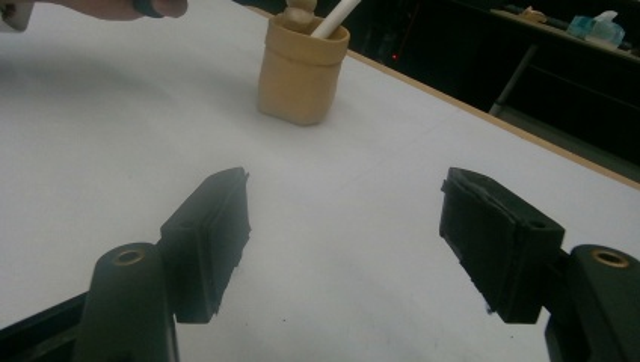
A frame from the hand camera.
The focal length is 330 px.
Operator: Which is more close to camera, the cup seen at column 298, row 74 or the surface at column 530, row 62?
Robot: Of the surface at column 530, row 62 and the cup seen at column 298, row 74, the one nearer the lens is the cup seen at column 298, row 74.
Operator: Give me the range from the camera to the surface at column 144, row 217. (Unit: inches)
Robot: Looking through the camera, the surface at column 144, row 217 is about 6.8 in away.
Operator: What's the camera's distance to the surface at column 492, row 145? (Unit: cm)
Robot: Measured from the camera, the surface at column 492, row 145 is 35.7 cm away.
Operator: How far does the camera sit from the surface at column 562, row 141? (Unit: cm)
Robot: The surface at column 562, row 141 appears at a camera distance of 145.7 cm.
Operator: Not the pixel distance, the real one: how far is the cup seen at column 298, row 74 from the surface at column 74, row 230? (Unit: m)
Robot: The cup seen at column 298, row 74 and the surface at column 74, row 230 sit about 0.181 m from each other.
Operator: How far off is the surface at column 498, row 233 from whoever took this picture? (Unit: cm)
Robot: The range from the camera to the surface at column 498, row 233 is 7.6 cm.
